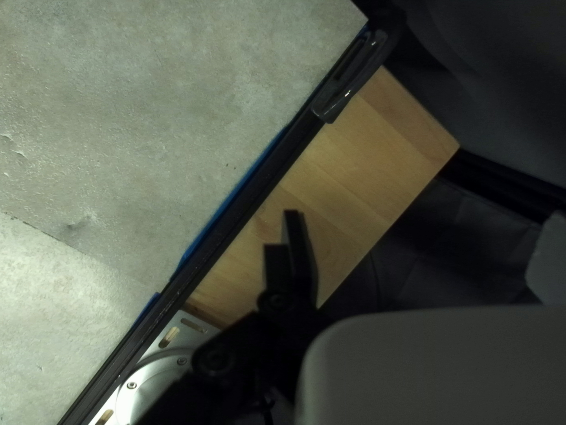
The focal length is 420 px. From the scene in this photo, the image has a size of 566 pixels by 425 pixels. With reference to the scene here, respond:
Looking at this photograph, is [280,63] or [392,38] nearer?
[392,38]

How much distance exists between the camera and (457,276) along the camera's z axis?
4.517ft

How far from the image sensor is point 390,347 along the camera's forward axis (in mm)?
76

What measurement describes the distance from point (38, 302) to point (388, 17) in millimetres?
383

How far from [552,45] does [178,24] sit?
0.814 feet

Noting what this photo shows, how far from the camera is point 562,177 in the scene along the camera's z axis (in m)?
0.37

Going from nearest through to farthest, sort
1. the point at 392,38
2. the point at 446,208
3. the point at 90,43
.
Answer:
1. the point at 90,43
2. the point at 392,38
3. the point at 446,208

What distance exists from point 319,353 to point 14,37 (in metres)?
0.33

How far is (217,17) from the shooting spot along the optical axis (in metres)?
0.32

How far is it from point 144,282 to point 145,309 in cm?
2.9

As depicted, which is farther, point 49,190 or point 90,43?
point 49,190

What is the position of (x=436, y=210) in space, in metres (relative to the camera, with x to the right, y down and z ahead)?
(0.455, -0.005, 1.298)

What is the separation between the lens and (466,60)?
32.3cm

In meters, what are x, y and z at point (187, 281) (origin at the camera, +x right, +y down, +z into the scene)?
(-0.088, 0.063, 0.376)

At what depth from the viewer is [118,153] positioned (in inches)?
13.21

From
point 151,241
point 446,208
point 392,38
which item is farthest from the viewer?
point 446,208

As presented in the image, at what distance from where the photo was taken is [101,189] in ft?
1.12

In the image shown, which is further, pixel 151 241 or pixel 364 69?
pixel 151 241

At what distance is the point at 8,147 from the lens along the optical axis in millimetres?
310

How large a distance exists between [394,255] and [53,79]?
45.87 inches

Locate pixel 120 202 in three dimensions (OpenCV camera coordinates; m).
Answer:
(-0.140, -0.008, 0.351)

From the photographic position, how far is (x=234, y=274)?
16.18 inches

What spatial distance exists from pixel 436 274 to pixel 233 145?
3.802 feet
